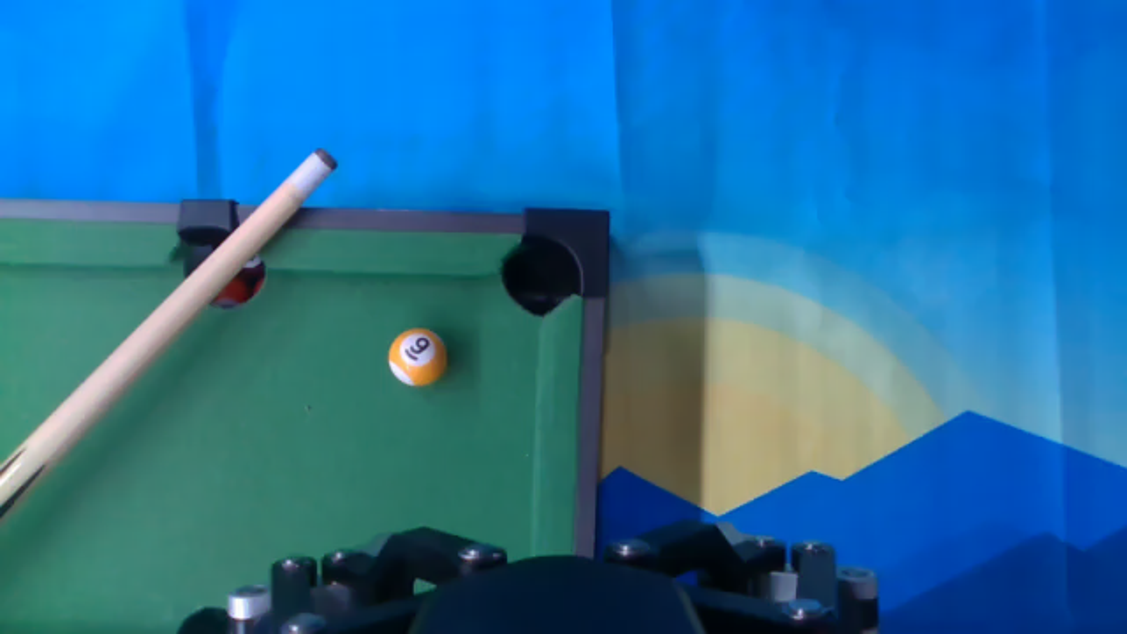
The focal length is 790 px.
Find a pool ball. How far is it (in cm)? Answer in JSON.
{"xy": [416, 354], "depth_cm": 34.4}
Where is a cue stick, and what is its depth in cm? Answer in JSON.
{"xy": [111, 379], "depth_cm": 33.7}
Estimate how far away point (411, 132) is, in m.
0.42
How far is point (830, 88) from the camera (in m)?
0.43
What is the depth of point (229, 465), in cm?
36.8
